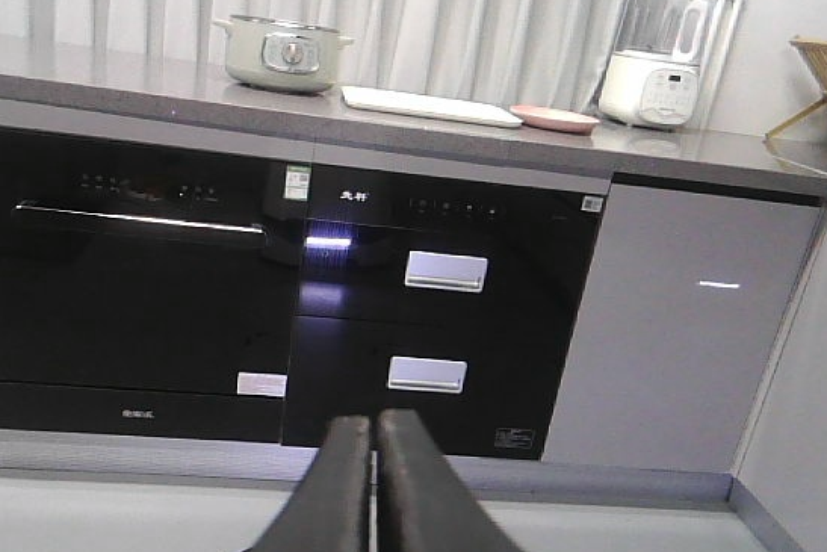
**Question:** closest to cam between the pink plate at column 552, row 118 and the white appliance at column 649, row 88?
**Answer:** The pink plate

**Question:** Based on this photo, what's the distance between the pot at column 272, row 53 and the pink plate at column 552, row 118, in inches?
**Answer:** About 23.7 inches

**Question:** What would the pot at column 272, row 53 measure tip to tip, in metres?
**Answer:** About 0.233 metres

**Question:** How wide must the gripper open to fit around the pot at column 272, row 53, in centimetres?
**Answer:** About 13.1 centimetres

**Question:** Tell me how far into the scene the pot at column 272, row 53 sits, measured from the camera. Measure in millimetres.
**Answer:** About 1520 millimetres

